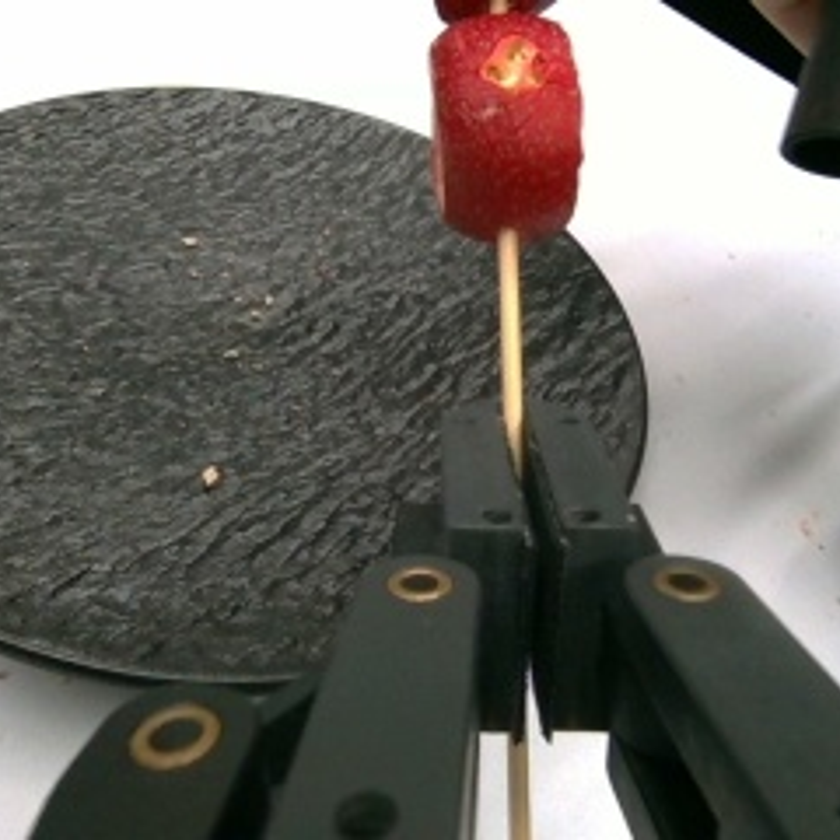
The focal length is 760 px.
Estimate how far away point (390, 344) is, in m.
0.214
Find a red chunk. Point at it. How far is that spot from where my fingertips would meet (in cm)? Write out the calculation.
Where the fingertips would meet: pixel (495, 470), depth ≈ 11.4 cm
Red chunk: pixel (505, 82), depth ≈ 9.6 cm
Ahead = object depth - fingertip depth = 9.6 - 11.4 = -1.8 cm
Right of the fingertips ≈ 0.0 cm
Down from the fingertips ≈ -5.0 cm
Total distance = sqrt(ahead^2 + right^2 + down^2) = sqrt((-1.8)^2 + 0.0^2 + (-5.0)^2) = 5.3 cm
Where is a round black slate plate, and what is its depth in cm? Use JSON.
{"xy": [145, 288], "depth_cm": 20.6}
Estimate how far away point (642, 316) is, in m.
0.265
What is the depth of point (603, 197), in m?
0.315
